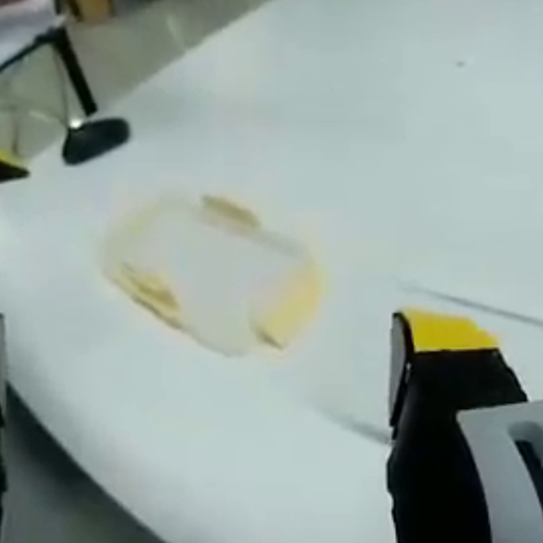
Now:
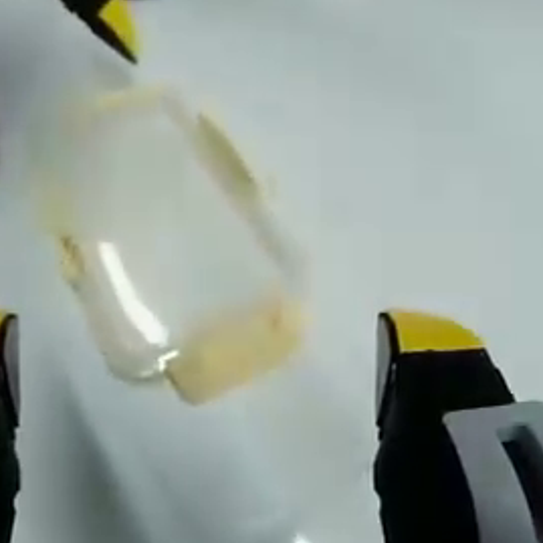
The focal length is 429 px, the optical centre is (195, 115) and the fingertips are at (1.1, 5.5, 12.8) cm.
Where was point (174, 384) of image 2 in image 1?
[268, 341]
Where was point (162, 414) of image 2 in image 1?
[269, 362]
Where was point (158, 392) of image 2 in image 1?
[258, 352]
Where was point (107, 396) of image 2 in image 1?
[231, 370]
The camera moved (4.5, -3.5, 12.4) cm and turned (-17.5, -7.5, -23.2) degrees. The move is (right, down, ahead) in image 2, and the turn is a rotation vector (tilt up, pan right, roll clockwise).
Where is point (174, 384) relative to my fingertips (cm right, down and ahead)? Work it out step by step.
Same point in image 1: (268, 341)
Lens distortion: noticeable, but triangulation still works here
Corrected for the turn = (268, 341) rotated by (17.5, 7.5, 23.2) degrees = (252, 218)
Disparity in y = 218 − 384 = -166 px
Pixels from centre = 218 − 115 = 103 px
Depth = (focal length × move down − pixels from centre × move ahead) ÷ disparity = (429 × (-3.5) − 103 × 12.4) ÷ (-166) = (-1501.5 − 1277.2) ÷ (-166) = -2778.7 ÷ (-166) = 16.7 cm
Right of the camera ≈ -0.9 cm
Down from the camera ≈ 12.2 cm
From the fingertips = (right, down, depth) − fingertips = (-0.9, 12.2, 16.7) − (1.1, 5.5, 12.8) = (-2.0, 6.7, 3.9) cm
Would the fingertips close on that exact spot? no
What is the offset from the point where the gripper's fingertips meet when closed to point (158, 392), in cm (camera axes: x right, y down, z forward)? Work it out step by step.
Same point in image 1: (258, 352)
Lens distortion: noticeable, but triangulation still works here
Corrected for the turn = (258, 352) rotated by (17.5, 7.5, 23.2) degrees = (240, 222)
Disparity in y = 222 − 392 = -170 px
Pixels from centre = 222 − 115 = 107 px
Depth = (focal length × move down − pixels from centre × move ahead) ÷ disparity = (429 × (-3.5) − 107 × 12.4) ÷ (-170) = (-1501.5 − 1326.8) ÷ (-170) = -2828.3 ÷ (-170) = 16.6 cm
Right of the camera ≈ -1.7 cm
Down from the camera ≈ 12.7 cm
From the fingertips = (right, down, depth) − fingertips = (-1.7, 12.7, 16.6) − (1.1, 5.5, 12.8) = (-2.8, 7.2, 3.8) cm
Would the fingertips close on that exact spot? no
